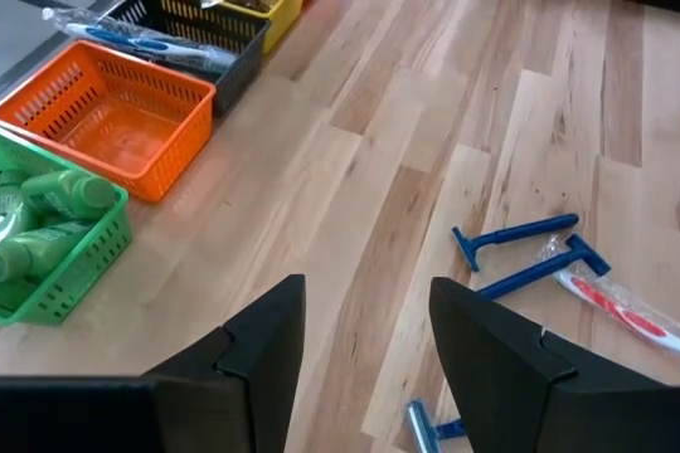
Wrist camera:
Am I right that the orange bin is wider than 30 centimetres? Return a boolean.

False

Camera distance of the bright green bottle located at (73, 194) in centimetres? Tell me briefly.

27.7 centimetres, roughly.

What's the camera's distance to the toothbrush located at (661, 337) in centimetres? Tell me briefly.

Roughly 30.4 centimetres.

